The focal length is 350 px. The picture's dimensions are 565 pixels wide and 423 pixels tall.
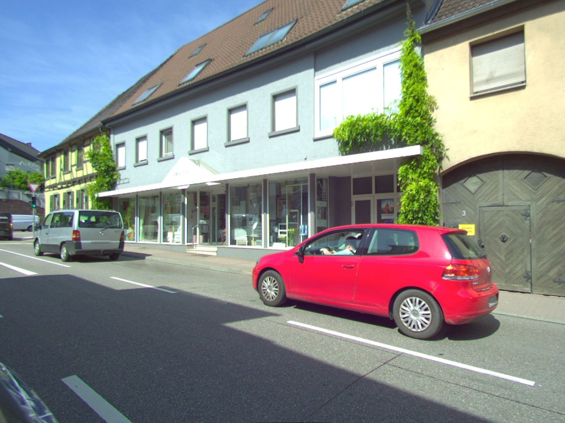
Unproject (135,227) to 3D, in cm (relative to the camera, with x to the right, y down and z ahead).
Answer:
(-761, 81, 1856)

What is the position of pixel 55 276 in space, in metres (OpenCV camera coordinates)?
(-5.85, 1.65, 9.35)

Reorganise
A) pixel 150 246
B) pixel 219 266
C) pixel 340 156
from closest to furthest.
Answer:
pixel 340 156 → pixel 219 266 → pixel 150 246

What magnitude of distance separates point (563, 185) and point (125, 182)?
18436mm

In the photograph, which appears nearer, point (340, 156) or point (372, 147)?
point (372, 147)

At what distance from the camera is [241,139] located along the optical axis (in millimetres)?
13493

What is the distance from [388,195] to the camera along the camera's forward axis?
10943mm

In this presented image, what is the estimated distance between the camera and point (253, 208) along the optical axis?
45.2ft

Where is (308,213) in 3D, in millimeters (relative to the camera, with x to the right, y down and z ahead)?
(827, 76, 11261)

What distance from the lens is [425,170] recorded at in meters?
8.28

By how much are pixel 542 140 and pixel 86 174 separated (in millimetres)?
23260

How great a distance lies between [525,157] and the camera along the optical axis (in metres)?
7.39

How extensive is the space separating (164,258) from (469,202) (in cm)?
1116

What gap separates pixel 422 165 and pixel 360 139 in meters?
1.93

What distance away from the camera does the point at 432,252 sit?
14.5ft

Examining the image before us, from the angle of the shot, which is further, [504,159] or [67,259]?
[67,259]

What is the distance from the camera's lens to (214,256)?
14119 mm

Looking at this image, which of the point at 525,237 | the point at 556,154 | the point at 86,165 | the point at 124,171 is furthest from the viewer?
the point at 86,165

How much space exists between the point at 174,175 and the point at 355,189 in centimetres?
744

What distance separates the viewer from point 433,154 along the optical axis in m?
8.29

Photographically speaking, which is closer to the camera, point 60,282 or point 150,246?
point 60,282

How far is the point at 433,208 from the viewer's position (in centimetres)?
827

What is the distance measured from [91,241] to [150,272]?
2.84 metres
